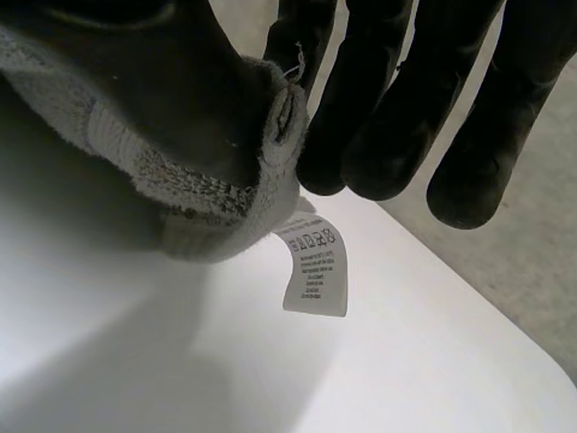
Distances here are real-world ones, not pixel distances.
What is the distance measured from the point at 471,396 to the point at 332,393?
0.170 metres

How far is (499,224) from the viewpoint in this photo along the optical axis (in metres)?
0.599

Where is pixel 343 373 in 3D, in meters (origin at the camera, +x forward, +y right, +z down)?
(0.297, 0.035, 0.100)

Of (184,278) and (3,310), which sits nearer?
(3,310)

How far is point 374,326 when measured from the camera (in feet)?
1.223

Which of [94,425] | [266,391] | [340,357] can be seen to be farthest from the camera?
[340,357]

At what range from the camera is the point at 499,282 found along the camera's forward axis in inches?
24.14

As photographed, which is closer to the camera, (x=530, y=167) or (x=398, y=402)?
(x=398, y=402)

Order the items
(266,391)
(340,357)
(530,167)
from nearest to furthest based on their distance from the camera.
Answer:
1. (266,391)
2. (340,357)
3. (530,167)

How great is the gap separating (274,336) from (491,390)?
24.5 cm

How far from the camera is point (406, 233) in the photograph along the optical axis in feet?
2.068

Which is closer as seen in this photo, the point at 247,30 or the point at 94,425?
the point at 94,425

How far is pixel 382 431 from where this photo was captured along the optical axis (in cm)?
27.7

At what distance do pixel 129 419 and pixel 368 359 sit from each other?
18.4cm

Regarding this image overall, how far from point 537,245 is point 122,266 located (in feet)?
1.719

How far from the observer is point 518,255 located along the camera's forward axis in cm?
59.7

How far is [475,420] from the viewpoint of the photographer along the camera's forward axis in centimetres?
35.2

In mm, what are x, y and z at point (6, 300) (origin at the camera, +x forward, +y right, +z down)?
(199, -116, 35)

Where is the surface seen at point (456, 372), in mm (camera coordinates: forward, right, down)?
(397, 145, 135)

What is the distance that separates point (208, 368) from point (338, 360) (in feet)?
0.334

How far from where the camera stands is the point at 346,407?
0.897 feet

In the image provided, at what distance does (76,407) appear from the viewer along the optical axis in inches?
7.15

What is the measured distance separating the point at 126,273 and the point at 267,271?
115mm
